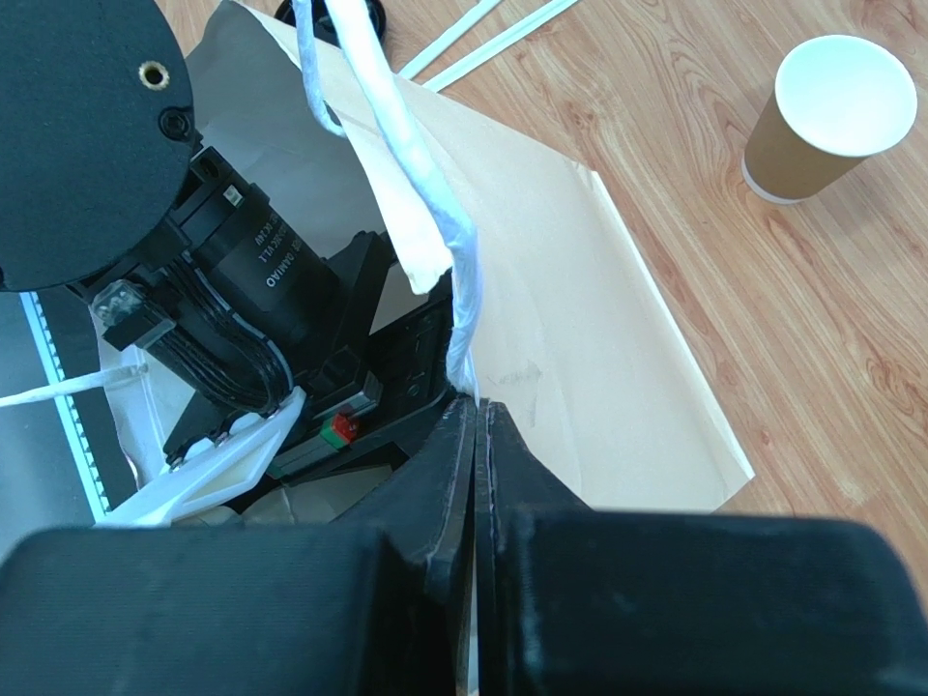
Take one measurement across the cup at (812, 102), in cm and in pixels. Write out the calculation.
True size ≈ 8.3 cm
Edge pixels: (785, 58), (852, 167)
Size in pixels = sqrt((852 - 785)^2 + (167 - 58)^2) = 128 px
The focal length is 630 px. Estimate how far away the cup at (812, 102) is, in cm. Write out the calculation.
Distance from the camera = focal length * true size / size in pixels = 630 * 8.3 / 128 = 40.9 cm
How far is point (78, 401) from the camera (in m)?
0.430
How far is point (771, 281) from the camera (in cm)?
45.9
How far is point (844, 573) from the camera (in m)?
0.032
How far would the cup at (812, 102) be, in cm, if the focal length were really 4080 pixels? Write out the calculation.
Distance from the camera = focal length * true size / size in pixels = 4080 * 8.3 / 128 = 264.6 cm
